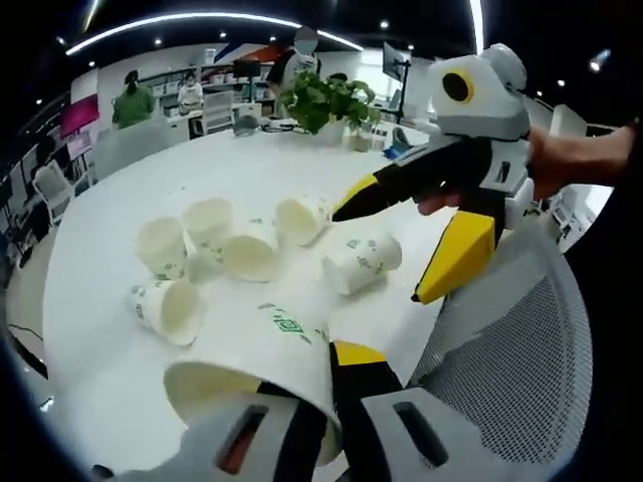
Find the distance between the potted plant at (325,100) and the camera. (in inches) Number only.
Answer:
24.5
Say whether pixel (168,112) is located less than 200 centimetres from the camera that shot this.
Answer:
No.
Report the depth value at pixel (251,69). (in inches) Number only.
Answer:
102.3
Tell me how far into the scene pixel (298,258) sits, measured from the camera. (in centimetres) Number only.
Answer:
31.3
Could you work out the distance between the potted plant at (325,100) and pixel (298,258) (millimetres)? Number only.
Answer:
602
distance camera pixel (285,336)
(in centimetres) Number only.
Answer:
8.2
